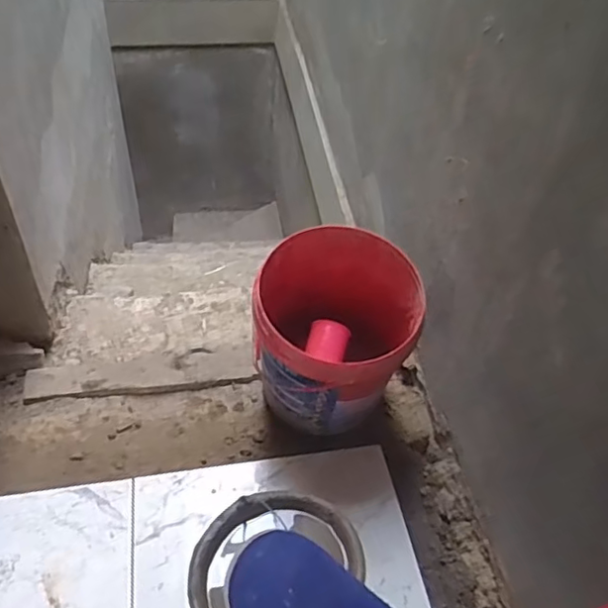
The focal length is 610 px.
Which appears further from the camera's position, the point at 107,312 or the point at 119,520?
the point at 107,312

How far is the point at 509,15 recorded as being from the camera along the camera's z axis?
2.767ft

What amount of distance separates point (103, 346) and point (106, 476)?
13.56 inches

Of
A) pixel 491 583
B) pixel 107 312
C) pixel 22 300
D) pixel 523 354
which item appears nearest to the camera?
pixel 523 354

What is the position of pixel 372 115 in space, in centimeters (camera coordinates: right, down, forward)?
(18.1, -49.5, 158.9)

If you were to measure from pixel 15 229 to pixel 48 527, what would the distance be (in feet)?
1.88

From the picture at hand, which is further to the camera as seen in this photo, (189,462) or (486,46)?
(189,462)

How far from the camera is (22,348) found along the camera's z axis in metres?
1.37

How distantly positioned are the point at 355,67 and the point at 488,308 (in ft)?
3.34

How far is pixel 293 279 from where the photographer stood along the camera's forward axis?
50.81 inches

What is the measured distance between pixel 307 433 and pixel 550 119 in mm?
786

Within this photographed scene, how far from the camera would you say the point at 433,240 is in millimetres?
1192

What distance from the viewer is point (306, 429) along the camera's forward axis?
127.6 centimetres

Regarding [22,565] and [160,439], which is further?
[160,439]

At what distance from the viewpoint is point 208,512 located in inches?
44.66

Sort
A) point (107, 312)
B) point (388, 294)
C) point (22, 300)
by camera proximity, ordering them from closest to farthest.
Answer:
point (388, 294) < point (22, 300) < point (107, 312)

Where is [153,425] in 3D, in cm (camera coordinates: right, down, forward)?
(-32.7, 26.4, 132.0)

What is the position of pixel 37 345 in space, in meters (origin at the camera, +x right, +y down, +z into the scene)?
(-0.605, 0.093, 1.373)

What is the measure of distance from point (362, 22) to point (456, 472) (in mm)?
1152

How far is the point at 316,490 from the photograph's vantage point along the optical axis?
1167 millimetres

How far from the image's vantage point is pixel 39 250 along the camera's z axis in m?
1.32

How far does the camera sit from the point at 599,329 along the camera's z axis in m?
0.70

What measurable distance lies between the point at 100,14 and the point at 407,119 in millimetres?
1438
